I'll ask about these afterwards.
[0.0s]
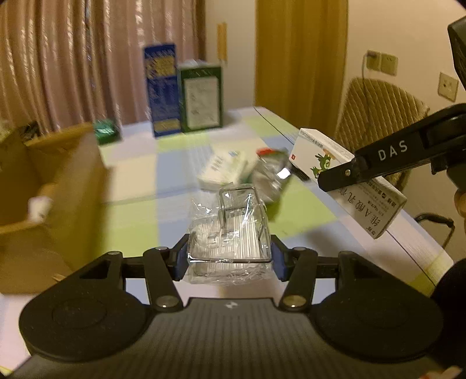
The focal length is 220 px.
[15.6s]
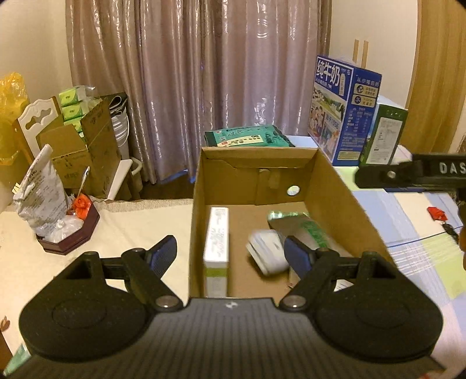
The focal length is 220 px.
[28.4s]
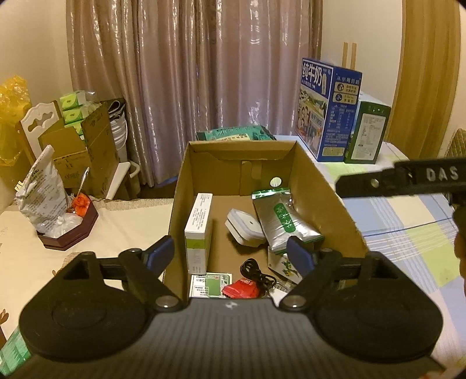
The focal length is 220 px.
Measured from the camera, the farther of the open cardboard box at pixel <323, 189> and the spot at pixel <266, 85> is the spot at pixel <266, 85>.
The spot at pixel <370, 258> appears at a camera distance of 7.8 centimeters.
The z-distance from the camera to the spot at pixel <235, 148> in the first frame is 55.4 centimeters.
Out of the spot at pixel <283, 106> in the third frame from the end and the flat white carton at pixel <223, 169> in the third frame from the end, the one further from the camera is the spot at pixel <283, 106> in the third frame from the end.
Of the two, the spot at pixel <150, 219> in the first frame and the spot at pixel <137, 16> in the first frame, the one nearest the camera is the spot at pixel <150, 219> in the first frame.
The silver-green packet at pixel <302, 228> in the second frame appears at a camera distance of 30.8 centimeters.
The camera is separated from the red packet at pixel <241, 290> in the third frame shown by 25.3 centimeters.
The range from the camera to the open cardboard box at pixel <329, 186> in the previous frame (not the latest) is 32.8 centimeters.
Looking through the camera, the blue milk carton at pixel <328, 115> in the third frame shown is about 50.7 centimeters away.
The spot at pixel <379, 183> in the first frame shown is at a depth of 13.8 centimeters.
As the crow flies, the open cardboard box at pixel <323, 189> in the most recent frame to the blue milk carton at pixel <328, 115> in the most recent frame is 30.3 centimeters.
